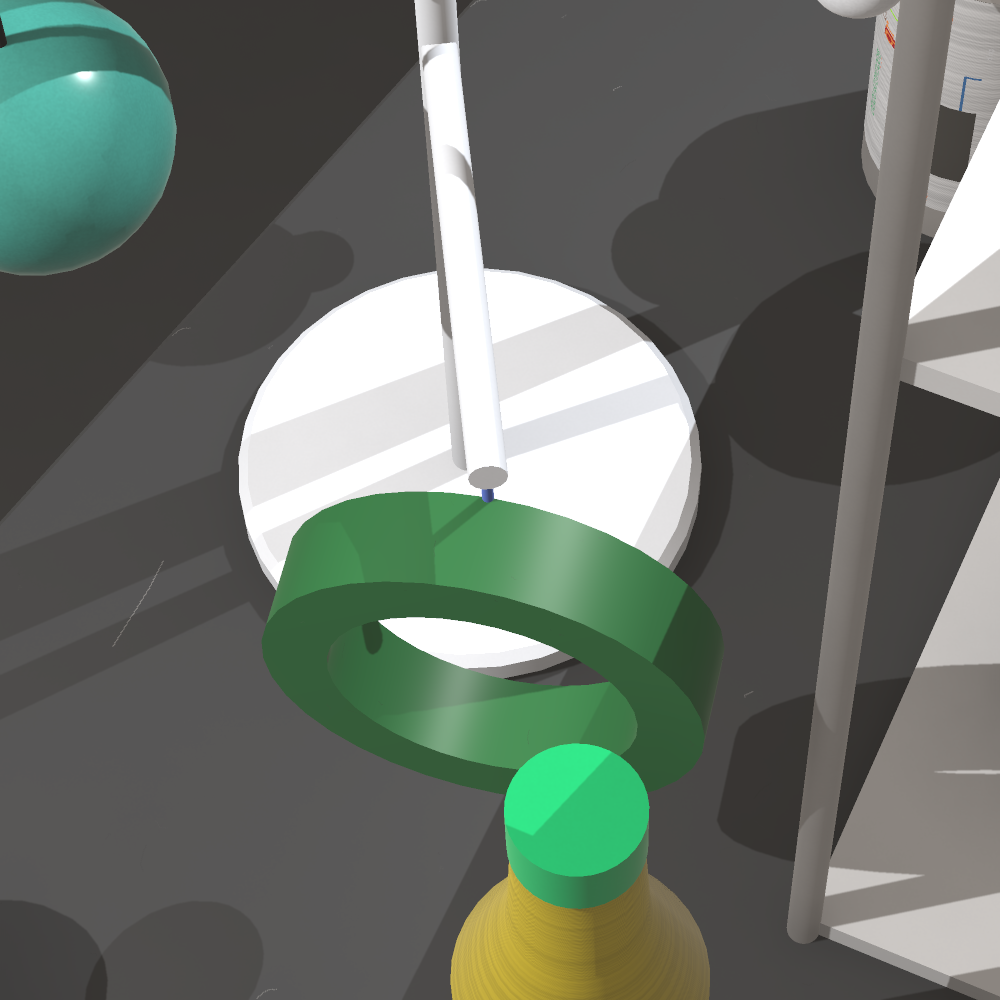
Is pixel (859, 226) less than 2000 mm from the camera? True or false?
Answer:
true
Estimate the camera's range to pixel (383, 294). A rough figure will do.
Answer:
1001 mm
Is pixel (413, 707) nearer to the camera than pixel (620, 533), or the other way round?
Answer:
pixel (413, 707)
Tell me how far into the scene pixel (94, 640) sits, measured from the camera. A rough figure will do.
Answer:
961 mm
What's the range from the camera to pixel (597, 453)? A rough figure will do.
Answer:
971 mm
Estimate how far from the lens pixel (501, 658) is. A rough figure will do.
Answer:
940 mm
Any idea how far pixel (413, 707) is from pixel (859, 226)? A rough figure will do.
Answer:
283 mm
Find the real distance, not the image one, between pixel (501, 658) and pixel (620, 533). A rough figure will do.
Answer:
53 mm
